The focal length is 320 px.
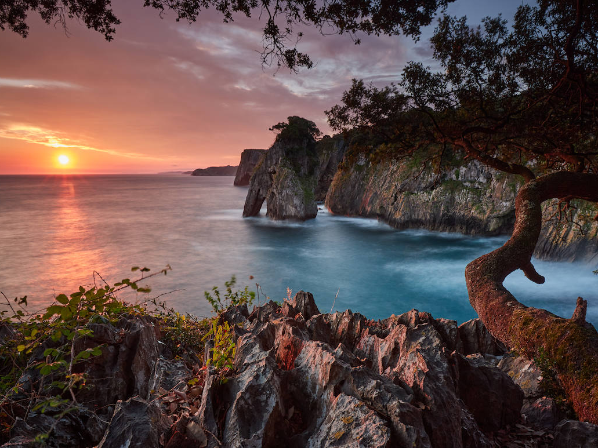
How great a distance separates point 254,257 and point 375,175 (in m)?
18.7

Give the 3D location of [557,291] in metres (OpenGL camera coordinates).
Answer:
(15.15, -3.99, -18.07)

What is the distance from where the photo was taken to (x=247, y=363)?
9.31 feet

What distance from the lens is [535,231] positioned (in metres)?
4.44

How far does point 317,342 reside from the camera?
117 inches

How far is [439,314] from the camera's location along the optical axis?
17.3 meters

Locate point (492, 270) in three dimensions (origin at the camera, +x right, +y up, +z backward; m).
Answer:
(2.63, -0.64, -4.22)

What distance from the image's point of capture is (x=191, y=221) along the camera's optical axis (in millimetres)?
45477

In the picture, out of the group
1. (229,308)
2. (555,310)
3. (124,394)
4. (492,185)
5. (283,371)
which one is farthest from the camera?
(492,185)

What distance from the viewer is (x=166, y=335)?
15.8ft

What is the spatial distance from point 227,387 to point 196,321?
139 inches

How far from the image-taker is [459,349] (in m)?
4.75

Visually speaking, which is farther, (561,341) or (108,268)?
(108,268)

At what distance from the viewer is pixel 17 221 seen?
46167 mm

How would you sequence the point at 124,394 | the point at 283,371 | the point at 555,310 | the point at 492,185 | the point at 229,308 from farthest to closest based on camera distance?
the point at 492,185
the point at 555,310
the point at 229,308
the point at 124,394
the point at 283,371

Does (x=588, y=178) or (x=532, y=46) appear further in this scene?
(x=532, y=46)

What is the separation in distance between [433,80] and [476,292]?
4.79 m

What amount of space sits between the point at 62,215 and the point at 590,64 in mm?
62907

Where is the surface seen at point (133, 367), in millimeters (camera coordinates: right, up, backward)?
(-1860, -1625, -3679)

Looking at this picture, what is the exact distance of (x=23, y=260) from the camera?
27.4 metres

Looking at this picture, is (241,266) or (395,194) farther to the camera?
(395,194)

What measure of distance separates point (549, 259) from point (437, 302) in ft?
27.3

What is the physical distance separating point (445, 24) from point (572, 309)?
17278 millimetres
